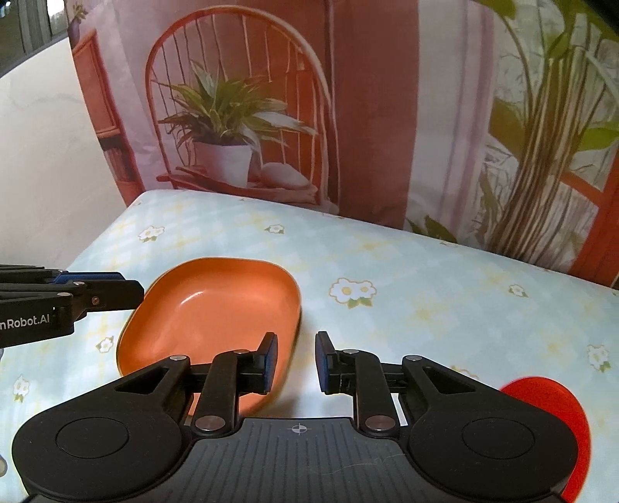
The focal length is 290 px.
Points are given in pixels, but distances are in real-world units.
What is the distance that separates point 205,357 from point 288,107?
0.349 metres

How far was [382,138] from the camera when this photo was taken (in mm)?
345

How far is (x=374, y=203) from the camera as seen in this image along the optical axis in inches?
16.81

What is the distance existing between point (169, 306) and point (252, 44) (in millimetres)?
363

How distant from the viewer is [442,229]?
1.281 feet

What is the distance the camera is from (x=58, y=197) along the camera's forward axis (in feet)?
2.370

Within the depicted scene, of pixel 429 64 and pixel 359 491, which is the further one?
pixel 429 64

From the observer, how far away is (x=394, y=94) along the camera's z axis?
29.2 cm

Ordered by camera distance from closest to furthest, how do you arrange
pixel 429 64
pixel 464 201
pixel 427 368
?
pixel 427 368, pixel 429 64, pixel 464 201

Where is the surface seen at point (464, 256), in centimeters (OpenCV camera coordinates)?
(20.4, -1.7, 30.9)

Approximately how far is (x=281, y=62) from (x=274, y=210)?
0.218 metres

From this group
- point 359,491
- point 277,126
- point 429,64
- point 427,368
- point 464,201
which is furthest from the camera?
point 277,126

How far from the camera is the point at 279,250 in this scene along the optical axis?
34.0 cm

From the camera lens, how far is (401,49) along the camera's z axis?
243 mm

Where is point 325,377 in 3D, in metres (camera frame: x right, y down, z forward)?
(0.010, 0.038, 0.097)

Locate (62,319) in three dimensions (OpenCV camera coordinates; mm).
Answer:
(-111, 23, 102)

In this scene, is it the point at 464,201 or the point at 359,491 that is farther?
the point at 464,201

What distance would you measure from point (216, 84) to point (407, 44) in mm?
303

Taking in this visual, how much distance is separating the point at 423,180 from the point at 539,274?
207 mm

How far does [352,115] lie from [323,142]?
0.215 ft

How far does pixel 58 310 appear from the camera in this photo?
99mm

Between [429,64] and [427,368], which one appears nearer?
[427,368]

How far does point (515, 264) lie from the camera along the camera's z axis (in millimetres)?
293
